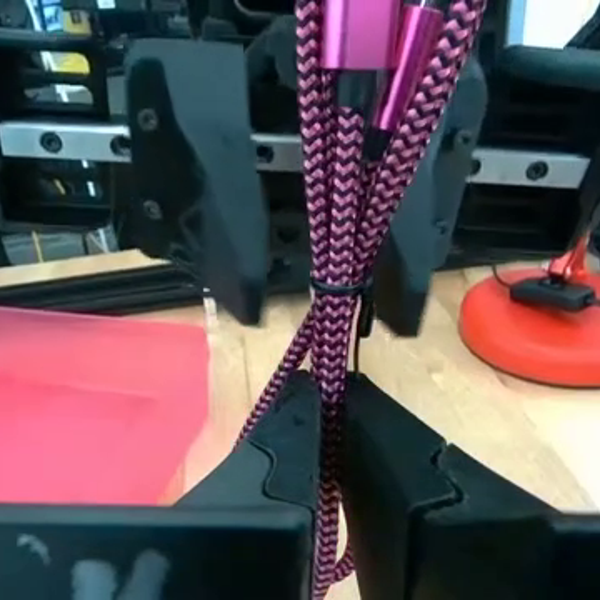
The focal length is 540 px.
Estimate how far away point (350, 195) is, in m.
0.085
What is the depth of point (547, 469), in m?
0.325
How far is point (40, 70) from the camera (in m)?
0.151
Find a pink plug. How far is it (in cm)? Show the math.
Pixel: (365, 59)
Opposite edges: (322, 35), (397, 35)
Apparent span = 397 - 322 = 75 px
Physical span: about 1.1 cm
Distance from the camera = focal length * physical span / apparent span = 540 * 1.1 / 75 = 7.9 cm
